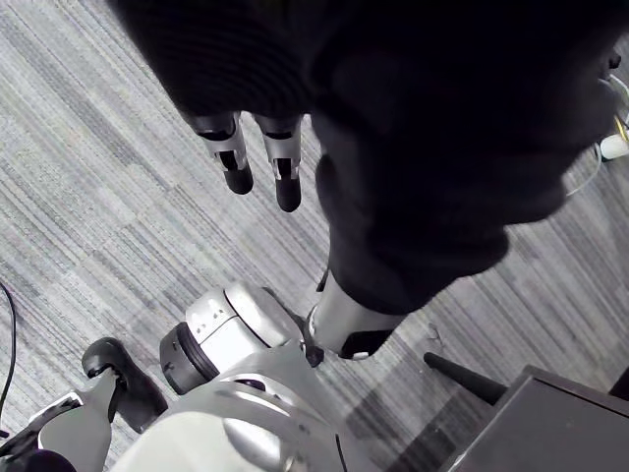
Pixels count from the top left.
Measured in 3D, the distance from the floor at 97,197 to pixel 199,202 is 7 inches.
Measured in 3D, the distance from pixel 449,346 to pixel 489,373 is 5 inches.
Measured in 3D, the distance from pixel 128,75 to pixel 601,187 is 43 inches.
